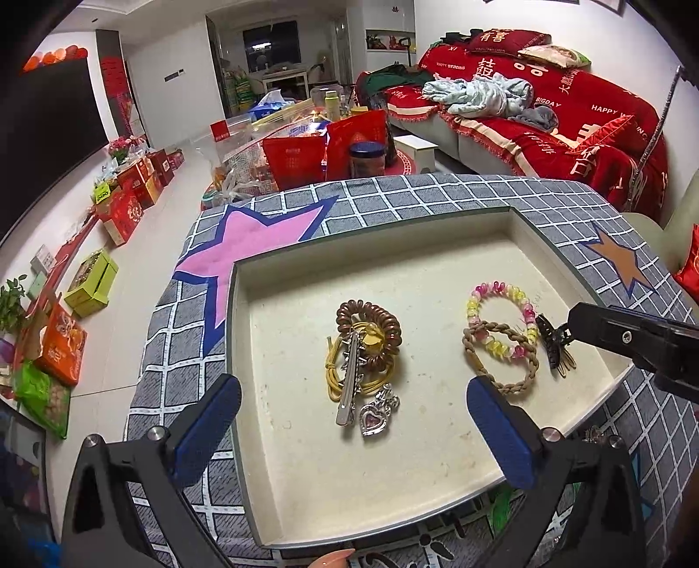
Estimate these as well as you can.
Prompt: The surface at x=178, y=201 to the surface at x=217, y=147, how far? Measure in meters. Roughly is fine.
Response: Around 1.50 meters

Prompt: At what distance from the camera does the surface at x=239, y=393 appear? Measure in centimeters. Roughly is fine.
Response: Around 10 centimeters

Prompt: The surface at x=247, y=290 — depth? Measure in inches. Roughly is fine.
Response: Around 9 inches

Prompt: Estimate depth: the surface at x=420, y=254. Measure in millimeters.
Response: Around 245 millimeters

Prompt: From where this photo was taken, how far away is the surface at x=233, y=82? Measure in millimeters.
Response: Around 3575 millimeters

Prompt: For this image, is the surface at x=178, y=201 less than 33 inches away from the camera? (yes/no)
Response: No

